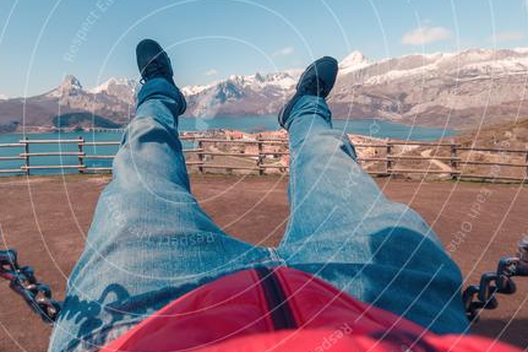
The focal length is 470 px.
**Tell me the distance from the viewpoint to the black sneaker at (156, 65).**
1289 mm

**How far from the camera would you say the blue jeans is?**
685 mm

**Taking depth into account, what's the distance between the black sneaker at (156, 65) and the blue jeans at (199, 252)?**
722 mm

